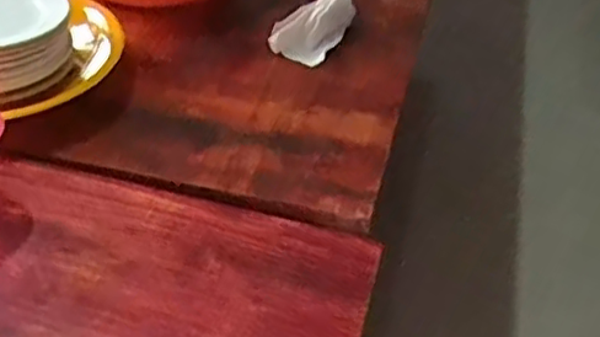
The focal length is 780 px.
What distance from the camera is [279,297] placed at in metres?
0.574

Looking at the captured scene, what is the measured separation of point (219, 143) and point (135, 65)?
0.487ft

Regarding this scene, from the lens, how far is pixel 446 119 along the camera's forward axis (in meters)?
1.619

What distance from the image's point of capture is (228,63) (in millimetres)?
777

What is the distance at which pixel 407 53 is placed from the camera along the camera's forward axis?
0.956m

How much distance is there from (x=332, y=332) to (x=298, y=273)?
5.8 cm

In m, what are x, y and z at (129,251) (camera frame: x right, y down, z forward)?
(-0.129, 0.063, 0.594)

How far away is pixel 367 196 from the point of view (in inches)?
25.07

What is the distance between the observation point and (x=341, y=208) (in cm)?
63.3

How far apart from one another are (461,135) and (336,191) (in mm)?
1049

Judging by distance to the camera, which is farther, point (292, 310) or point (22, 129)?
point (22, 129)

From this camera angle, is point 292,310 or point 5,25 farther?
point 5,25

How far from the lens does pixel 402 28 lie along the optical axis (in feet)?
3.031

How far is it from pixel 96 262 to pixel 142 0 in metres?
0.383

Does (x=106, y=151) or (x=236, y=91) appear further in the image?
(x=236, y=91)

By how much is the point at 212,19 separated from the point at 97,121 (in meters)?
0.186

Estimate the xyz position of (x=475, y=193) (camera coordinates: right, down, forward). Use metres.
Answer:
(0.383, 0.054, 1.736)

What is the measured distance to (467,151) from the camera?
1.654 metres

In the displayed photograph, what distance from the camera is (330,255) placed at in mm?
602

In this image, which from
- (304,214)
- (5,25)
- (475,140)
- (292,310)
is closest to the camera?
(292,310)

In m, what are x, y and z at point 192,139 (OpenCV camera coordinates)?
(-0.096, -0.026, 0.700)

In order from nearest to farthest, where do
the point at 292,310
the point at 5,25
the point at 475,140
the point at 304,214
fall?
the point at 292,310 → the point at 304,214 → the point at 5,25 → the point at 475,140
